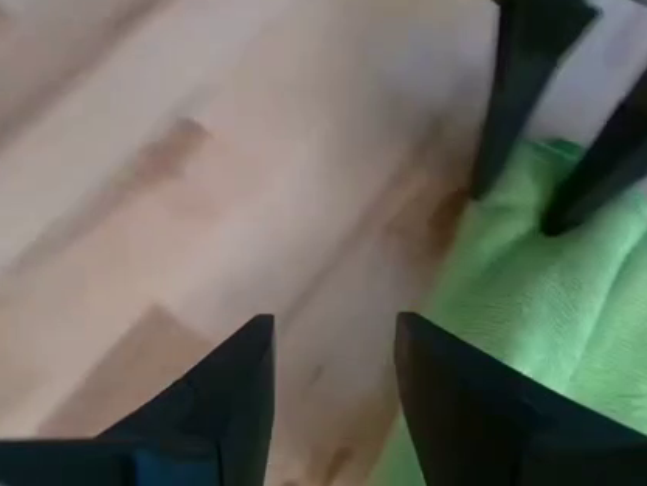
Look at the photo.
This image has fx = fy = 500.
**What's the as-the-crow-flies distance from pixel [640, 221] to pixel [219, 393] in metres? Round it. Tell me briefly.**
In the real scene, pixel [640, 221] and pixel [219, 393] are separated by 0.19 m, point to point.

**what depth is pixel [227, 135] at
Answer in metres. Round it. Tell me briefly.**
Along the camera's viewing axis, pixel [227, 135] is 0.20 m out.

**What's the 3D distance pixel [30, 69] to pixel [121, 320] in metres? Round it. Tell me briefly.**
Between pixel [30, 69] and pixel [121, 320], the distance is 0.11 m.

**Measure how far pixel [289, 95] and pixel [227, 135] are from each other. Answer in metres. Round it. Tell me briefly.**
A string stretched from pixel [289, 95] to pixel [227, 135] would measure 0.03 m.

